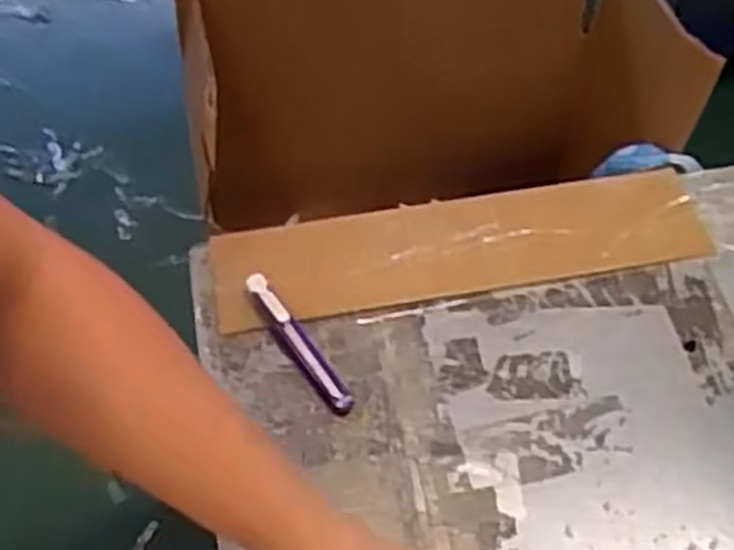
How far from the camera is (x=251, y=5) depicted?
2.573 feet

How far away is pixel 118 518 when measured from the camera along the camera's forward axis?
4.426 feet

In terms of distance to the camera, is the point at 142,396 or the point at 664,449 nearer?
the point at 142,396

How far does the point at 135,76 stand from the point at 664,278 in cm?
145.5

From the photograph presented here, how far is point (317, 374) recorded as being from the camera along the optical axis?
0.636 m

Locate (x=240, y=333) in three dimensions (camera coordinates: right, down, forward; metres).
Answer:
(-0.091, 0.042, 0.660)

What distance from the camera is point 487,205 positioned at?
723 mm

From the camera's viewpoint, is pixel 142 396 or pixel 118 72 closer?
pixel 142 396

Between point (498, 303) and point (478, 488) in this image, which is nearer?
point (478, 488)

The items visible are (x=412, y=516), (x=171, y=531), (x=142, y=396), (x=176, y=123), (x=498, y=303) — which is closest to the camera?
(x=142, y=396)

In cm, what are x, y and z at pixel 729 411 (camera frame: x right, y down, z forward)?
(25.2, 9.5, 63.3)

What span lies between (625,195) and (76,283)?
1.550 ft

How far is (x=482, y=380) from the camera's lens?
0.641m

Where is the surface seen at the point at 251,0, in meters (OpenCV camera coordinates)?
(-0.098, -0.234, 0.783)

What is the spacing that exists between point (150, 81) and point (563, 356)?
4.713 feet

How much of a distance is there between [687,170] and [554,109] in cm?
17.8

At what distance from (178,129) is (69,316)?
1.381m

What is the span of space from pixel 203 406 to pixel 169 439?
2.2cm

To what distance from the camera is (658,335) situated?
0.664 meters

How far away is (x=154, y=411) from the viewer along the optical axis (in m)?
0.429

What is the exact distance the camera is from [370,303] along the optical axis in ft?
2.229

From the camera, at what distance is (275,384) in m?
0.640

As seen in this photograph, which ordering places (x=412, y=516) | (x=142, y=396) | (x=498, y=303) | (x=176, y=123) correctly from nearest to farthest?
(x=142, y=396) < (x=412, y=516) < (x=498, y=303) < (x=176, y=123)
